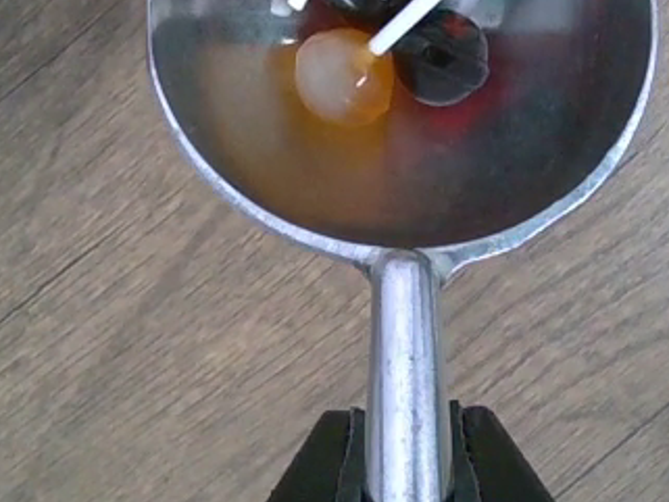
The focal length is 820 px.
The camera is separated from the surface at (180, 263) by 0.220 meters.
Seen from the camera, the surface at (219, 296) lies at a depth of 0.221 meters.
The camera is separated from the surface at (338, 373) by 0.224 meters.
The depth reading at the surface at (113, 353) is 0.229 meters.
